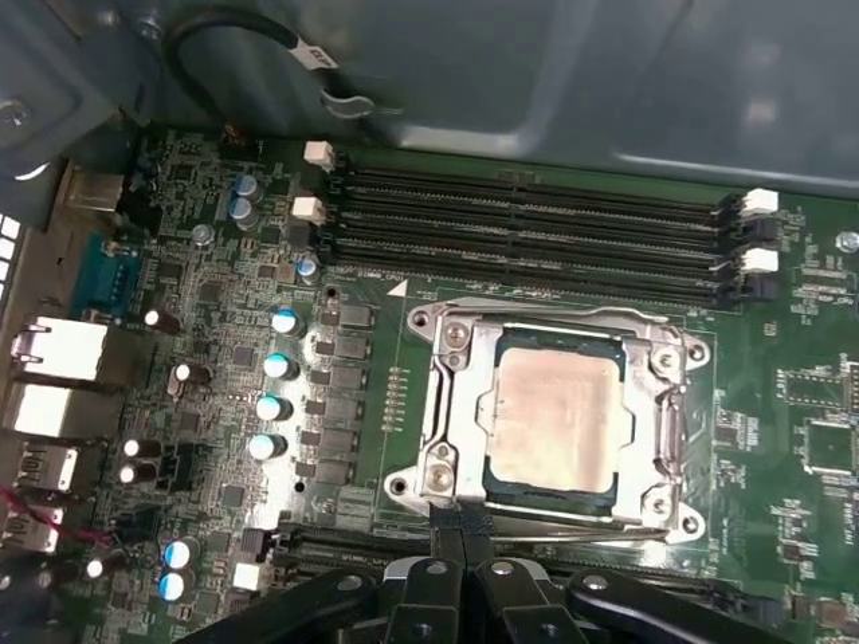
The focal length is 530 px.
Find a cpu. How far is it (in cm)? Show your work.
Location: (556, 411)
Edges: (547, 487), (566, 351)
Apparent size = √((566 − 547)² + (487 − 351)²) = 137 px
True size ≈ 4.4 cm
Distance = focal length × true size / apparent size = 530 × 4.4 / 137 = 17.0 cm
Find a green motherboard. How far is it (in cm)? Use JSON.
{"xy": [230, 444], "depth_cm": 17.8}
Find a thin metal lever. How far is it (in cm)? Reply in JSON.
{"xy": [593, 540], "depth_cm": 16.8}
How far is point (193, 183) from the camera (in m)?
0.197
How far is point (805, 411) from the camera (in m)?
0.177
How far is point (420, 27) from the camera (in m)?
0.143
